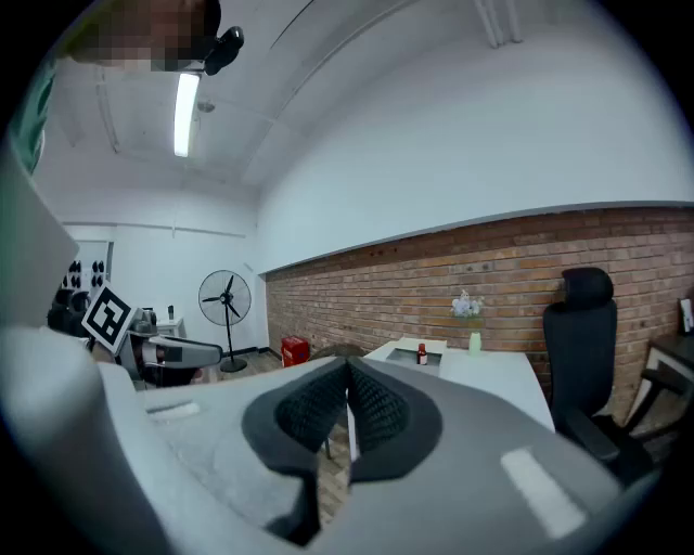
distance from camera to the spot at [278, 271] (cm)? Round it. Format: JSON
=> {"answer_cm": 242}
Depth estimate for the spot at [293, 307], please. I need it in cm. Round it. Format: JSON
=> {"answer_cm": 205}
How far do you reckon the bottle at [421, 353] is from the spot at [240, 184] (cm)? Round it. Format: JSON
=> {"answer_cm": 377}
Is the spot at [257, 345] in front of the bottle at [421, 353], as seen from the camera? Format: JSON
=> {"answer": false}
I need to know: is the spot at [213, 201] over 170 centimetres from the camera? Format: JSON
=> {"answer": true}
